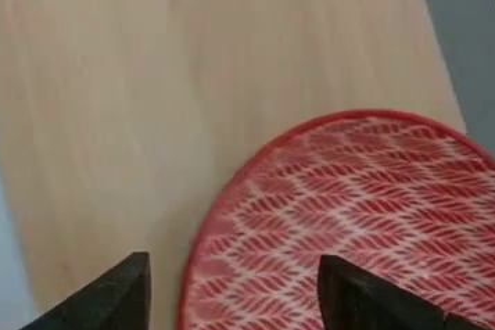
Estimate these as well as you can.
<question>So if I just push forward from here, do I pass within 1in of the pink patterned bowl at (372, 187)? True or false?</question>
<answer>False.</answer>
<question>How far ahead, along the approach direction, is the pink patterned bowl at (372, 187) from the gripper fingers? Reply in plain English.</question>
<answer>The forward distance from the fingertips along the gripper's axis to the pink patterned bowl at (372, 187) is 2.8in.</answer>
